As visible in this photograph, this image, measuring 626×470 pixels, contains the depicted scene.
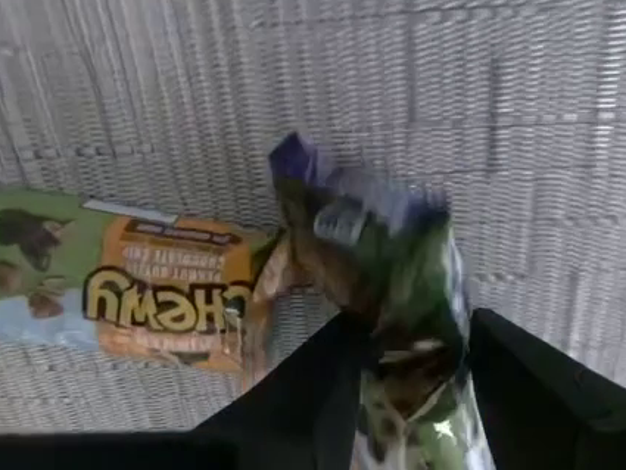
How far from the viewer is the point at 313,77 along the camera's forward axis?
0.311ft

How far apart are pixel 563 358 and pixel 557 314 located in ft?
0.14

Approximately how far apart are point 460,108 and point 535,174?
0.072ft

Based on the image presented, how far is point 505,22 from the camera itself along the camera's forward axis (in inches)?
3.41

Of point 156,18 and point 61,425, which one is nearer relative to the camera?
point 156,18

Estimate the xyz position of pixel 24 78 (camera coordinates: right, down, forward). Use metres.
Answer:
(-0.057, -0.031, 0.102)

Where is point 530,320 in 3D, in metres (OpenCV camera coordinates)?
(0.053, 0.021, 0.111)

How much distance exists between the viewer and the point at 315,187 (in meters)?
0.10

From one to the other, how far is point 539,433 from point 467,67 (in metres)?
0.07

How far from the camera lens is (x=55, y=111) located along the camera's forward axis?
0.340 feet

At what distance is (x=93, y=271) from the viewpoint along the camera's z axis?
0.339 ft

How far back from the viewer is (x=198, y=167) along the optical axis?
0.344 ft

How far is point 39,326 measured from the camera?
106 millimetres

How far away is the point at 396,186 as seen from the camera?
0.10m

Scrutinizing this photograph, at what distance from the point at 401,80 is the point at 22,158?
0.268ft

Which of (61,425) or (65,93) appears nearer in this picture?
(65,93)

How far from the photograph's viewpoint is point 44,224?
10.5 centimetres

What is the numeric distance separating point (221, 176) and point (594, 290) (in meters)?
0.09

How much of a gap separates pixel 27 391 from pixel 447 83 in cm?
13.3

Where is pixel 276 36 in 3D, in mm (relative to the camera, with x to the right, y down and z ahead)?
(-7, -38, 93)

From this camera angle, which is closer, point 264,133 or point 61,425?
point 264,133
